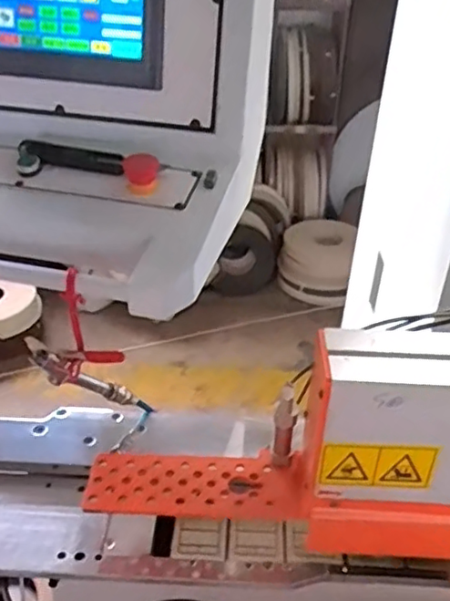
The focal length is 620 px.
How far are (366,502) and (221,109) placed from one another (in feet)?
1.588

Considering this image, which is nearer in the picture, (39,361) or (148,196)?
(39,361)

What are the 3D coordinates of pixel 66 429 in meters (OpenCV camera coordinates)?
(-0.207, 0.169, 0.788)

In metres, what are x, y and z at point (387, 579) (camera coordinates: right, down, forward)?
(0.176, 0.303, 0.650)

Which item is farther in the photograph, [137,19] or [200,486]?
[137,19]

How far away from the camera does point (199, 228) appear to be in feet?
2.218

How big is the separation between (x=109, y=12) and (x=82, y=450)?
53.1 centimetres

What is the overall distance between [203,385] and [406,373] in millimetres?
2013

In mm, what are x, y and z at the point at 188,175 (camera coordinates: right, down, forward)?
(-44, -144, 739)

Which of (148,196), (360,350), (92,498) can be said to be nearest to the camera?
(360,350)

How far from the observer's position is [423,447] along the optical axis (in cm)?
55.0

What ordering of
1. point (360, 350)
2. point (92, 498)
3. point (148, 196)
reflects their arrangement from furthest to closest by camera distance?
1. point (148, 196)
2. point (92, 498)
3. point (360, 350)

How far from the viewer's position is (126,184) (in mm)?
752

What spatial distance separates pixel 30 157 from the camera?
2.455 feet

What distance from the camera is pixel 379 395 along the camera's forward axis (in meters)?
0.521

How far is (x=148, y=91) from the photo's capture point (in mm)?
783

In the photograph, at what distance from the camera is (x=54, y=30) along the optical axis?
2.528ft

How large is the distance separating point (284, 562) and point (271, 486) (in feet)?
0.299

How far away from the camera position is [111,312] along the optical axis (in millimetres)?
2783

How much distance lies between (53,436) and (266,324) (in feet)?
7.207

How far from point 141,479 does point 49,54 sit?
0.537 metres

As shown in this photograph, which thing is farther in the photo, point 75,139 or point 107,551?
point 75,139

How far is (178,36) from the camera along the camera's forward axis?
753 mm
